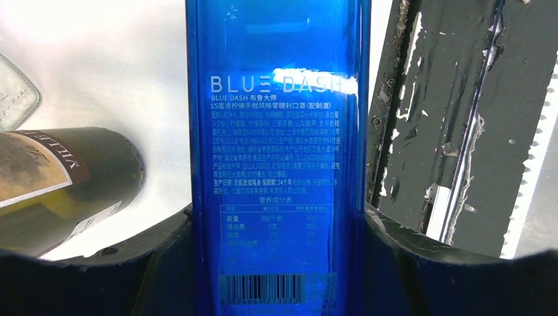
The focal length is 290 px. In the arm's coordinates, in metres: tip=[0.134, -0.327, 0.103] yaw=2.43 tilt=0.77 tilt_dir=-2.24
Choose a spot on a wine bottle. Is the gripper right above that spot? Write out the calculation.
Wine bottle: at (72, 168)
Where the gripper would land: (285, 168)
Error right in the picture: about -0.119 m
Error up in the picture: about 0.012 m
Picture right, in the arm's axes = (cos(yaw), sin(yaw)) = (cos(2.43), sin(2.43)) = (-0.757, 0.653)
Picture up, in the arm's axes = (-sin(yaw), cos(yaw)) = (-0.653, -0.757)
Move = error right * picture right + error up * picture up = -0.119 * (-0.757, 0.653) + 0.012 * (-0.653, -0.757) = (0.082, -0.087) m
New position = tip + move = (0.134, -0.327) + (0.082, -0.087) = (0.216, -0.414) m
Length of the move = sqrt(0.082^2 + (-0.087)^2) = 0.120 m
Lined up (within 0.02 m)? 0.120 >= 0.02, so no
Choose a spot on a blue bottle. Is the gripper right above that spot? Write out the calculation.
Blue bottle: at (278, 52)
Where the gripper would land: (285, 168)
Error right in the picture: about 0.002 m
Error up in the picture: about 0.059 m
Picture right, in the arm's axes = (cos(yaw), sin(yaw)) = (cos(2.43), sin(2.43)) = (-0.757, 0.653)
Picture up, in the arm's axes = (-sin(yaw), cos(yaw)) = (-0.653, -0.757)
Move = error right * picture right + error up * picture up = 0.002 * (-0.757, 0.653) + 0.059 * (-0.653, -0.757) = (-0.040, -0.043) m
New position = tip + move = (0.134, -0.327) + (-0.040, -0.043) = (0.094, -0.370) m
Length of the move = sqrt((-0.040)^2 + (-0.043)^2) = 0.059 m
Lined up (within 0.02 m)? 0.059 >= 0.02, so no
